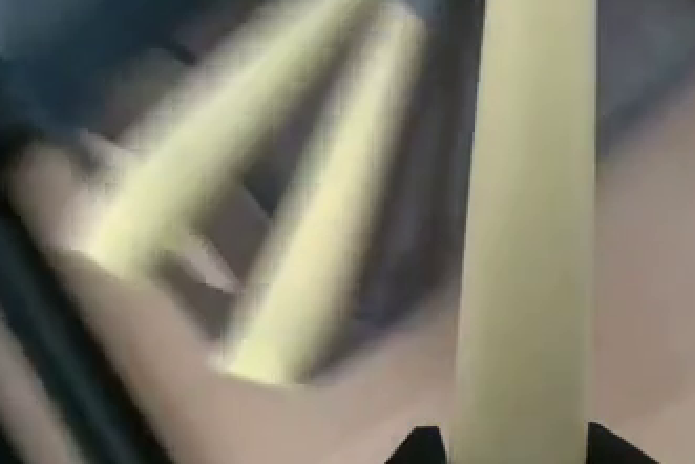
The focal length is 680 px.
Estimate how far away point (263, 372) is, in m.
0.16
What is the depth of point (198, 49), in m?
0.24
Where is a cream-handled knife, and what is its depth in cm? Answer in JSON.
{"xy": [519, 263], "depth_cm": 8.9}
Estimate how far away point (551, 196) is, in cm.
8.9
